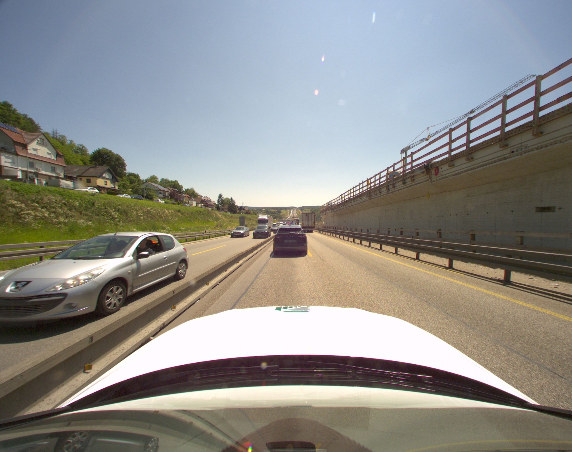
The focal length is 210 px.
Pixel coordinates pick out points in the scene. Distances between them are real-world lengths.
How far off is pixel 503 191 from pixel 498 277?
18.7 ft

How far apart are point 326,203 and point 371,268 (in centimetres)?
4502

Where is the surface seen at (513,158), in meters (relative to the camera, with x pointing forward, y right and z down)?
(8.04, 8.41, -2.45)

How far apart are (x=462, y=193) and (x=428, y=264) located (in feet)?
20.2

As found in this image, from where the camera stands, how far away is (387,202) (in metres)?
20.8

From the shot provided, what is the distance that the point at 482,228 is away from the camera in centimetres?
1044

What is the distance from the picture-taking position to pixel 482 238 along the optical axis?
34.3 ft

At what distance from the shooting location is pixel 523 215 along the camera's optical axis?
8593 millimetres

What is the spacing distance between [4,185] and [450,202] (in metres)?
36.8

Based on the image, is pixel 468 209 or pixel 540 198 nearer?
pixel 540 198

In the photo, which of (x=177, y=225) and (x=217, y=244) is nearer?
(x=217, y=244)

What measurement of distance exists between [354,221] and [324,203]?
2077cm

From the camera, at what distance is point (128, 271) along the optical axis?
447 cm

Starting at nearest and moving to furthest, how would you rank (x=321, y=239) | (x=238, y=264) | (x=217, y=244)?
(x=238, y=264) < (x=217, y=244) < (x=321, y=239)

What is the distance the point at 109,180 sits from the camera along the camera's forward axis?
66421 mm

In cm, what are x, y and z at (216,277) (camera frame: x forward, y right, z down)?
(579, -198, 140)

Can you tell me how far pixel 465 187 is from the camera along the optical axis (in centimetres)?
1148

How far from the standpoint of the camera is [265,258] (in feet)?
33.1

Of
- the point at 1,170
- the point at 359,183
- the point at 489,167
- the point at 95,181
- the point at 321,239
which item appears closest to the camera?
the point at 489,167

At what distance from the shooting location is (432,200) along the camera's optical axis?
569 inches

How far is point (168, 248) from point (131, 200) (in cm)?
5141

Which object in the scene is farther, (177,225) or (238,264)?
(177,225)

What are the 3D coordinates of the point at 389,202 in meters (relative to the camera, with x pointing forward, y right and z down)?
(20.45, 9.48, -2.06)
